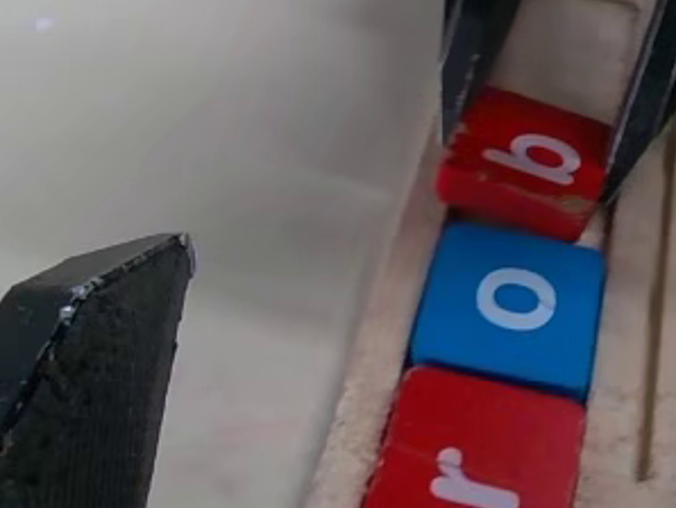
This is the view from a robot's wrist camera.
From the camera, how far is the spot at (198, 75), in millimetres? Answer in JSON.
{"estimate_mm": 210}
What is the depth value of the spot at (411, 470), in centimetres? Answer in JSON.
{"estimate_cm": 14.1}
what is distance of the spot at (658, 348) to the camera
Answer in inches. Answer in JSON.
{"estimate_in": 6.2}
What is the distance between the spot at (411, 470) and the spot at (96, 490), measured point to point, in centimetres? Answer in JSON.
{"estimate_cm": 7.1}
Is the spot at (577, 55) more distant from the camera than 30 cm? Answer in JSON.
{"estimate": false}
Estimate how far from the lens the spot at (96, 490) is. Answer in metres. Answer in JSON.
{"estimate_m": 0.079}
